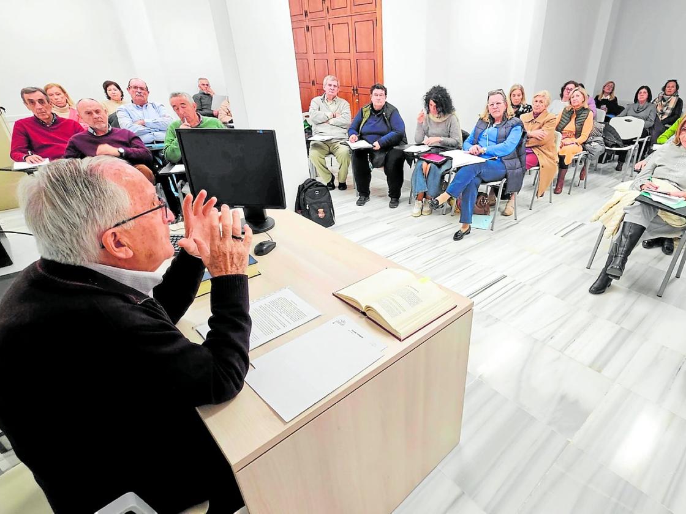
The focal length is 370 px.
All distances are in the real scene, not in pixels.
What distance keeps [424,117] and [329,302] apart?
11.0 ft

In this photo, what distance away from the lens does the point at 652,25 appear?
18.4 ft

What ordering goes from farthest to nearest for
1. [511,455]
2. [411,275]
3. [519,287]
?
[519,287] > [511,455] > [411,275]

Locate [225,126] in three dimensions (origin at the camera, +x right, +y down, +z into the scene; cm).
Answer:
(-146, -162, 453)

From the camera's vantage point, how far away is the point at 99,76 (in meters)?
5.56

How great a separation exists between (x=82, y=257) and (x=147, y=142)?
4153 mm

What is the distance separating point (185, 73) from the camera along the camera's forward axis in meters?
6.36

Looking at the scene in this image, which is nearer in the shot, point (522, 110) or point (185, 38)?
point (522, 110)

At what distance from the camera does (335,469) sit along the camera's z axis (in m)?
1.01

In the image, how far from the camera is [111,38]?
218 inches

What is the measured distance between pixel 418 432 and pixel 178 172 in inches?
117

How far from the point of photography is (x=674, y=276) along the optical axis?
267 cm

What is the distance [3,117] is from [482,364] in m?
6.17

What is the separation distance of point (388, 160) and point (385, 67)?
1397 mm

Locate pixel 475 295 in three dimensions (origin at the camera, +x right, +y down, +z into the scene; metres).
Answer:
(0.92, 0.27, 2.58)

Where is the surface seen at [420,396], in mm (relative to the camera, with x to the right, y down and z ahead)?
(249, 452, 1194)

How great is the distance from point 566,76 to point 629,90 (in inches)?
63.2

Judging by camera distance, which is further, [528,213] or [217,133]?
[528,213]

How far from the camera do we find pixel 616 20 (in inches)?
231

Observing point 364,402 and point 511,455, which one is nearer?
point 364,402

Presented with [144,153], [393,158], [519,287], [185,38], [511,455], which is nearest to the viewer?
[511,455]

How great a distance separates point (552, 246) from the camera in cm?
319

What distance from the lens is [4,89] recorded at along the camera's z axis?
190 inches
